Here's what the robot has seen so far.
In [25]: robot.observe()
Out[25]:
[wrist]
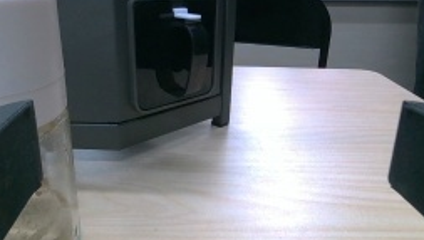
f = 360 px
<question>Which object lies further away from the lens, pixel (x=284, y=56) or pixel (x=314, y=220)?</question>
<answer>pixel (x=284, y=56)</answer>
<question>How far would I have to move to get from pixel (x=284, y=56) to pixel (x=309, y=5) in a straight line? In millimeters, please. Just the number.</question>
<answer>338</answer>
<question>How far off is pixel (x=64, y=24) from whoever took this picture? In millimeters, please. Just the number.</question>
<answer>232</answer>
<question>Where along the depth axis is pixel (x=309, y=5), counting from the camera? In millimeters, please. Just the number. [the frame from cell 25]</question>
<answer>893</answer>
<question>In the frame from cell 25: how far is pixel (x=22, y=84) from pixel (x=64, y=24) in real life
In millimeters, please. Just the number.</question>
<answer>125</answer>
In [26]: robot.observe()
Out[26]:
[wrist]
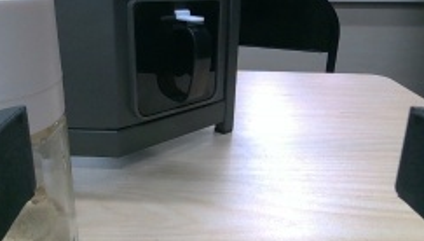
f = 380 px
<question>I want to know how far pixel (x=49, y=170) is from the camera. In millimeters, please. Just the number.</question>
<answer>142</answer>
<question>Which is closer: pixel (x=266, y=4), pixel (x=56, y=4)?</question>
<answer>pixel (x=56, y=4)</answer>
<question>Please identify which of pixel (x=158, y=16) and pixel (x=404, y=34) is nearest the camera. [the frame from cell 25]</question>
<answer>pixel (x=158, y=16)</answer>
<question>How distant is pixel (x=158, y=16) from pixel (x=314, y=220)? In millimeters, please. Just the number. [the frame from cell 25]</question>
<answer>166</answer>
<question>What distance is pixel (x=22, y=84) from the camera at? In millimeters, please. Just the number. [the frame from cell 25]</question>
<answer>122</answer>
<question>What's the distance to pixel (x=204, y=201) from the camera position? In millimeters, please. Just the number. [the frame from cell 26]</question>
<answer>243</answer>
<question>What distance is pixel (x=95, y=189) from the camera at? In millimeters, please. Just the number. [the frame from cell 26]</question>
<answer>250</answer>
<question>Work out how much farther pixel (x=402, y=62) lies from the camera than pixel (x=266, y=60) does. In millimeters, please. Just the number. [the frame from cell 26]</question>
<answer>398</answer>
